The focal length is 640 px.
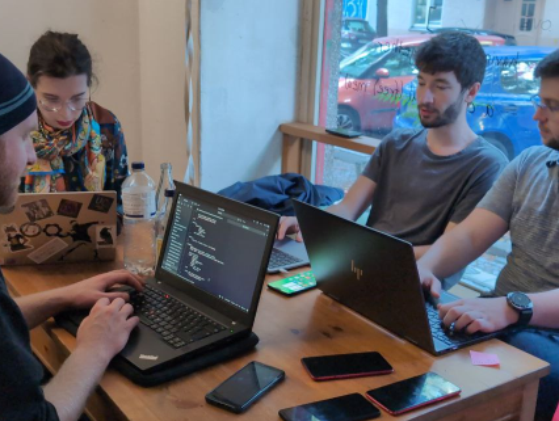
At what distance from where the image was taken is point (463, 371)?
1.18m

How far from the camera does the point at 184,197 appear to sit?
4.51ft

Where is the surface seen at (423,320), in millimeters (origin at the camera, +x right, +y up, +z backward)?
(266, -205, -1203)

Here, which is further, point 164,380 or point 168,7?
point 168,7

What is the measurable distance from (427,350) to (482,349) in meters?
0.12

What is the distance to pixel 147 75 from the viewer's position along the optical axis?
3.01 m

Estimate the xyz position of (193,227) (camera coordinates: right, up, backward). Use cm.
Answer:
(-18, -4, -135)

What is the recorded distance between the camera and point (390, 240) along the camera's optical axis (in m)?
1.17

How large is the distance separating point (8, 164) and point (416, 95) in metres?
1.52

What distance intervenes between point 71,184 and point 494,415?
4.55ft

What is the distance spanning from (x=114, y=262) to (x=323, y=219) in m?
0.61

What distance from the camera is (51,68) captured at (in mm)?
1838

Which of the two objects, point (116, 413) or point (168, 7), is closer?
point (116, 413)

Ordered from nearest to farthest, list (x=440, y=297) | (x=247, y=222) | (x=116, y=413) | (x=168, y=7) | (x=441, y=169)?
(x=116, y=413)
(x=247, y=222)
(x=440, y=297)
(x=441, y=169)
(x=168, y=7)

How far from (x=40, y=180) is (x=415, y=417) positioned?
137cm

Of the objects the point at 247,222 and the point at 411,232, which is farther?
the point at 411,232

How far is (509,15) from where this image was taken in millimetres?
2165

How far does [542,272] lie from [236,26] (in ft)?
5.35

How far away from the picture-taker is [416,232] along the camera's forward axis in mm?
2099

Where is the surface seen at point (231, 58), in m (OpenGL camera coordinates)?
(-0.21, 0.65, -2.74)

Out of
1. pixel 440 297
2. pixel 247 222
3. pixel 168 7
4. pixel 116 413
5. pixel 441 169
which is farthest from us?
pixel 168 7

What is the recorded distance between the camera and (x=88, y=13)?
2882 mm

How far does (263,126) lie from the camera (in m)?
2.94
